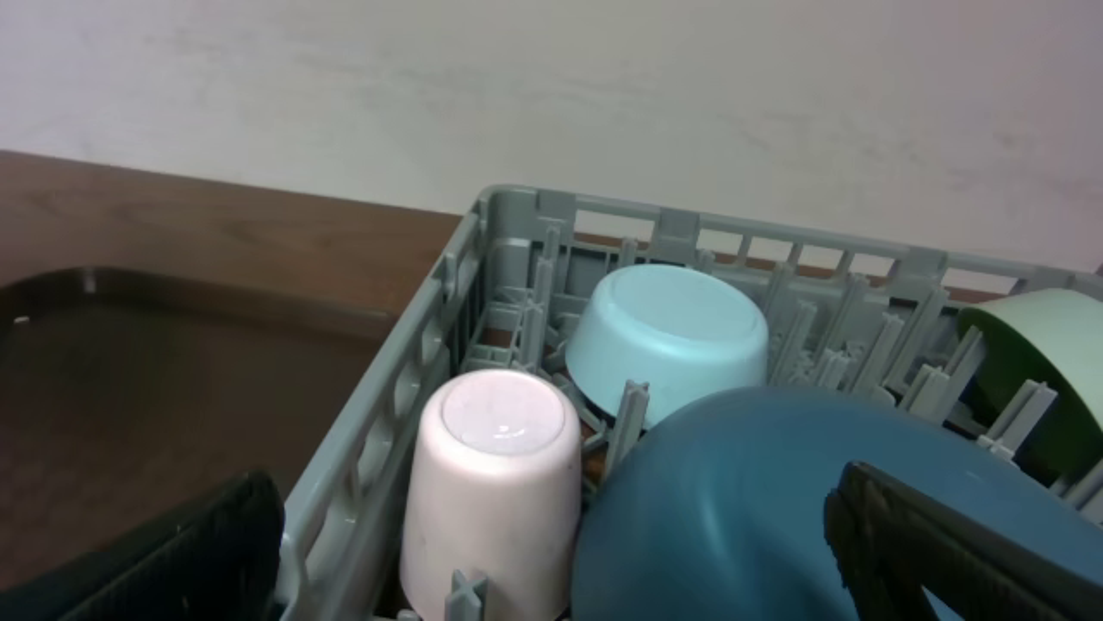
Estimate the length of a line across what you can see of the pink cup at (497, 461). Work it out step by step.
Actual size ≈ 7.2 cm
Edge pixels: (486, 576), (507, 371)
Size in the image = √((507 - 486)² + (576 - 371)²) = 206 px
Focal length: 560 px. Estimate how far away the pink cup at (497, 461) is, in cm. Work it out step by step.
Depth = focal length · actual size / size in the image = 560 · 7.2 / 206 = 19.6 cm
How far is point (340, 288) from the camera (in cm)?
46.2
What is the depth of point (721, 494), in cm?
17.4
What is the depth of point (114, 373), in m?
0.340
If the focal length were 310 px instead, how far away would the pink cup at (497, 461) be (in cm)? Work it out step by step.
Depth = focal length · actual size / size in the image = 310 · 7.2 / 206 = 10.8 cm
